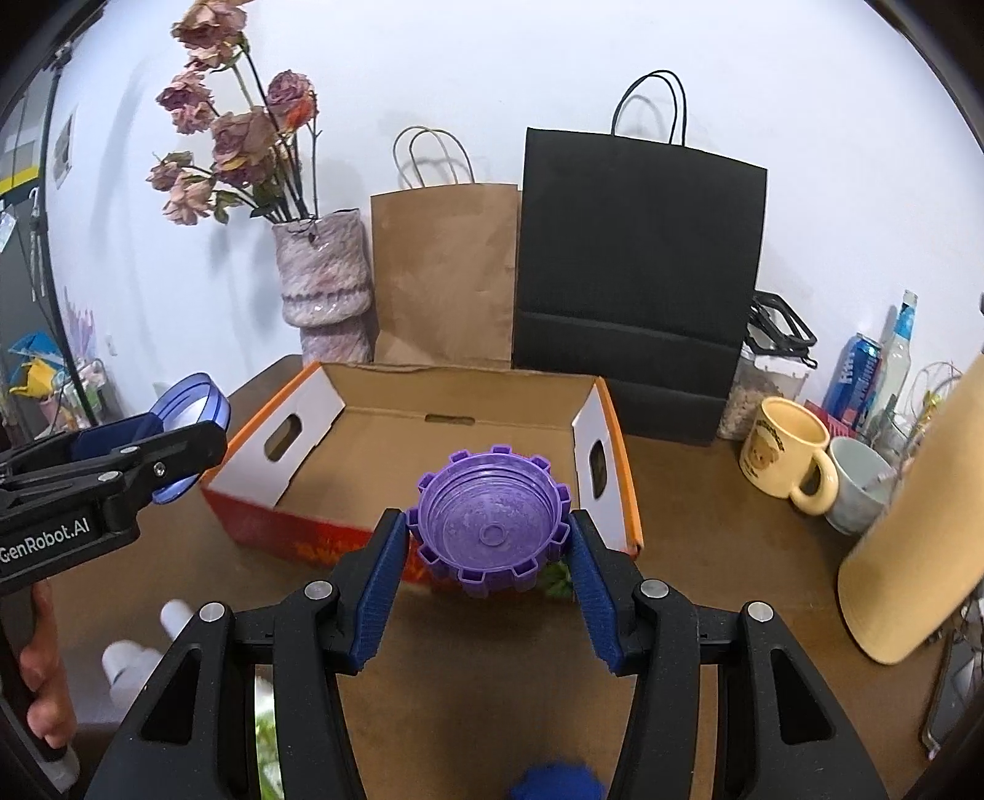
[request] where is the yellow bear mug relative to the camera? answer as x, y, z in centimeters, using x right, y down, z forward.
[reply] (29.6, 2.1, 28.4)
